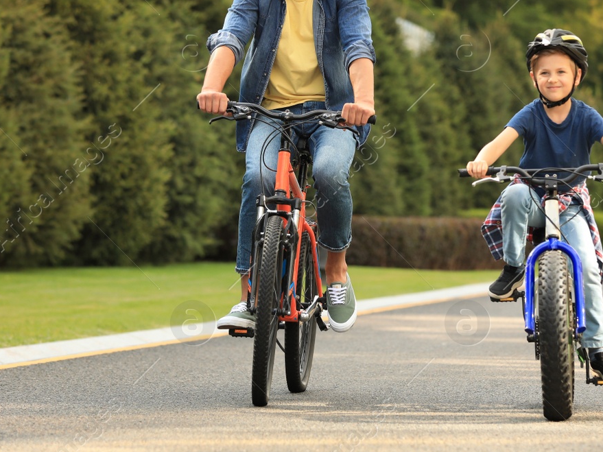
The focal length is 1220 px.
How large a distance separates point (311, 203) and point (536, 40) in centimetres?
153

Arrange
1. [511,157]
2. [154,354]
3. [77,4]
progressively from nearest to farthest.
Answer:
[154,354] < [77,4] < [511,157]

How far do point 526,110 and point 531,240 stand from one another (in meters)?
0.68

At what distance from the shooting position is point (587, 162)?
245 inches

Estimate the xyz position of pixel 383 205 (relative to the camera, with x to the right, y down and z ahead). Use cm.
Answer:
(171, -43, 2522)

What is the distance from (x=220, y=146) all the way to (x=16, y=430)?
14940 mm

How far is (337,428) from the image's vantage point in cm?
536

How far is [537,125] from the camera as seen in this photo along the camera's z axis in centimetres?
621

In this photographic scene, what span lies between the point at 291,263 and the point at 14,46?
11.3 m

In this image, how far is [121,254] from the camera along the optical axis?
1848 centimetres

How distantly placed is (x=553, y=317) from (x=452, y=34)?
28620 mm

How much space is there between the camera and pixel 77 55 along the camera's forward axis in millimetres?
17652

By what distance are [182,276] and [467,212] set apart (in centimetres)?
1349

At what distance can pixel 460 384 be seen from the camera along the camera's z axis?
697cm

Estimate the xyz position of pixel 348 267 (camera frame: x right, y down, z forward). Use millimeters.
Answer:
(851, 738, 21897)

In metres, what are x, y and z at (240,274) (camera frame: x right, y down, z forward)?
(-0.32, 0.25, 6.35)

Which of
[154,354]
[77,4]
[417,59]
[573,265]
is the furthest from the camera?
[417,59]

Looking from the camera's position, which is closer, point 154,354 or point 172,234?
point 154,354

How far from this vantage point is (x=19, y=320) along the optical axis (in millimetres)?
10081

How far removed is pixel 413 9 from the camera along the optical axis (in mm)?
39557

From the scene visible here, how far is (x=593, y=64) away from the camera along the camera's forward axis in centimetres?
5400

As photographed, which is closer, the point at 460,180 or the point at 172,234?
the point at 172,234

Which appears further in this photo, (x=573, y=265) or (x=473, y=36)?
(x=473, y=36)
